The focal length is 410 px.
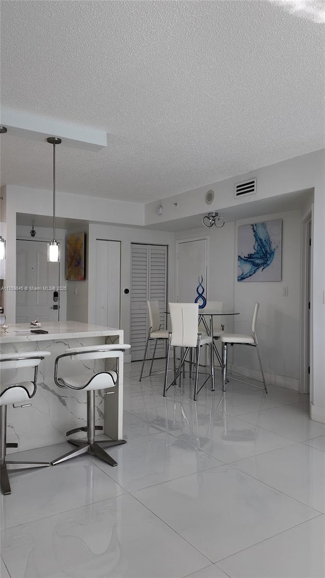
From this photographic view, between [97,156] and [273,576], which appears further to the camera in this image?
[97,156]

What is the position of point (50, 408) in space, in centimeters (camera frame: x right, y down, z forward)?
(-84, 90, 312)

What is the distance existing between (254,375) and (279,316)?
874 millimetres

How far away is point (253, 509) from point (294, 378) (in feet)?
9.22

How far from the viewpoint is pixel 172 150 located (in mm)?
3828

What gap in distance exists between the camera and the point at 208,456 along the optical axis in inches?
113

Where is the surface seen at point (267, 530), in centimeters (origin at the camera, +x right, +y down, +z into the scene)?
(51, 117, 200)

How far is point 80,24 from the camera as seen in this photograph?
1.98 metres

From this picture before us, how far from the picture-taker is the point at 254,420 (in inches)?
145

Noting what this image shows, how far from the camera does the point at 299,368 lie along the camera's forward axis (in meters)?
4.69

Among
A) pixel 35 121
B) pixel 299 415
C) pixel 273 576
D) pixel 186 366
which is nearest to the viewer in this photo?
pixel 273 576

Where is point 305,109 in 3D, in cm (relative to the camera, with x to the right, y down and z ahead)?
(100, -126, 291)

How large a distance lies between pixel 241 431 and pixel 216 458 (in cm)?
61

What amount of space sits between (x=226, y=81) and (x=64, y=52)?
3.14 ft

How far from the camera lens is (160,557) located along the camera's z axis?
1.79 meters

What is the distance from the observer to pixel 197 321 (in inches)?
174

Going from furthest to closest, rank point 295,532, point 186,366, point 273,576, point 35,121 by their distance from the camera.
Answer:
point 186,366 > point 35,121 > point 295,532 > point 273,576

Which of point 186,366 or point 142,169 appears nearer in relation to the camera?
point 142,169

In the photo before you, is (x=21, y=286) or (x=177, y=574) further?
(x=21, y=286)

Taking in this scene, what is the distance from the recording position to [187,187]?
5.24 metres

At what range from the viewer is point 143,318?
664cm

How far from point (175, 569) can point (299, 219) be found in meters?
3.87

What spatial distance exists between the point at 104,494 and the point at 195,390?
2134 millimetres
